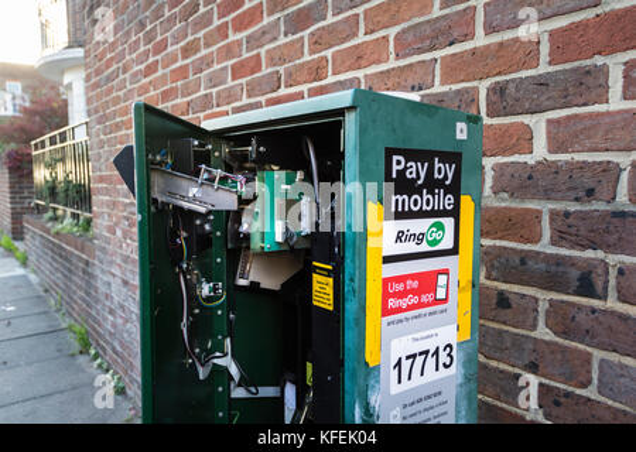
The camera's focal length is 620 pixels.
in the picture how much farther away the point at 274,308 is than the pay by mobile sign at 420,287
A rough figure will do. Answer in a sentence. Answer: It's 44 centimeters deeper.
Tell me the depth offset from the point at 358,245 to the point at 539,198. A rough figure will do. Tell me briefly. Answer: Roughly 14 centimeters farther from the camera.
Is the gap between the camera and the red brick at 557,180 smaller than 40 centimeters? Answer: No.
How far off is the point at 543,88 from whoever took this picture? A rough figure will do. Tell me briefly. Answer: Roughly 106 centimeters from the viewpoint.
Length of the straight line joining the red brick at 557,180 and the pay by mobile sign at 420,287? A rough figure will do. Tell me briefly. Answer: Best guess: 30 centimeters.
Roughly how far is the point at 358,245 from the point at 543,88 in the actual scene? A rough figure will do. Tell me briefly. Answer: Around 44 centimeters, point to point.
